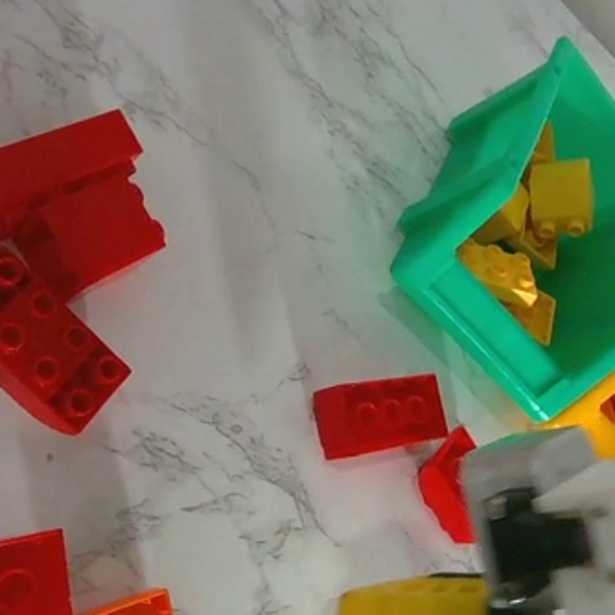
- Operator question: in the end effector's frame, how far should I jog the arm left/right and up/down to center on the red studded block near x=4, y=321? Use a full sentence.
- The in-plane displacement from the gripper axis to the red studded block near x=4, y=321 amounts to 93 millimeters left and 48 millimeters down.
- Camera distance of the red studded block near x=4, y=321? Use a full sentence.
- Looking through the camera, the red studded block near x=4, y=321 is about 239 millimeters away.
